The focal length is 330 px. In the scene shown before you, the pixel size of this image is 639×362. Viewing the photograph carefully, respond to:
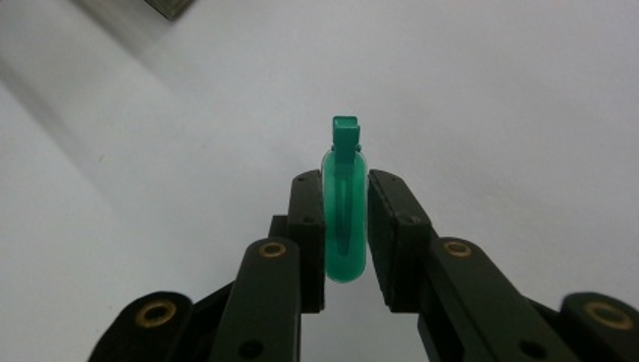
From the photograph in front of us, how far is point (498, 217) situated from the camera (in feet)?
0.49

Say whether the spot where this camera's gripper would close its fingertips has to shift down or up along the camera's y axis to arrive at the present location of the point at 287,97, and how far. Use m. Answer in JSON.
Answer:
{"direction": "up", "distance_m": 0.054}

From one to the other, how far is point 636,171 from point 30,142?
32.3 cm

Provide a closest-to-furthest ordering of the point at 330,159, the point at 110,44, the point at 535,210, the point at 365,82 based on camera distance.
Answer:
the point at 330,159
the point at 535,210
the point at 365,82
the point at 110,44

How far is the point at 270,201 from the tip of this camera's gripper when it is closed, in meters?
0.07

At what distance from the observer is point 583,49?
0.513 ft

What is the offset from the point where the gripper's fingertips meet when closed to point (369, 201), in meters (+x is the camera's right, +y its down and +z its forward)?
(0.006, -0.002, -0.014)

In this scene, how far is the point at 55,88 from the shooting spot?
0.20m

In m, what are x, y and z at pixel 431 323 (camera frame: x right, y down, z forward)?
(0.025, 0.032, 0.073)

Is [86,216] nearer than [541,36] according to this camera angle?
No

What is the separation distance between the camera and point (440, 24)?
0.557ft

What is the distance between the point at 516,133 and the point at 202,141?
0.524 feet

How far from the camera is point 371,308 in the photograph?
152 mm

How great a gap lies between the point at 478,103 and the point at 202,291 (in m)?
0.17

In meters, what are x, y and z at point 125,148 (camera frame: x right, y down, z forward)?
(-0.110, -0.019, 0.187)

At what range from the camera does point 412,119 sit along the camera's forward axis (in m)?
0.16

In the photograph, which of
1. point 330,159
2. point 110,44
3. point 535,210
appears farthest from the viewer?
point 110,44

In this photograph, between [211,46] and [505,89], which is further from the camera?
[211,46]

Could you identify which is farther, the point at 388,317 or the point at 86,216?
the point at 86,216

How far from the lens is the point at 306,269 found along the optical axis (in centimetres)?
7.9

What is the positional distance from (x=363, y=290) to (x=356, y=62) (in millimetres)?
116

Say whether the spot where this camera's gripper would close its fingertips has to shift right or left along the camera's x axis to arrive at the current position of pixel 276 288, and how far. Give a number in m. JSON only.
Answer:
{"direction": "left", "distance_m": 0.017}

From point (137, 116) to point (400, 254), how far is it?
176mm

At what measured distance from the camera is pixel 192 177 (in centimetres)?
17.7

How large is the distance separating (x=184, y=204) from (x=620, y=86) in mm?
220

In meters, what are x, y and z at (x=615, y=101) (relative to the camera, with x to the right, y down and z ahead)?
(0.138, -0.037, 0.150)

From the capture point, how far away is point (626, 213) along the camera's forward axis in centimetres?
14.3
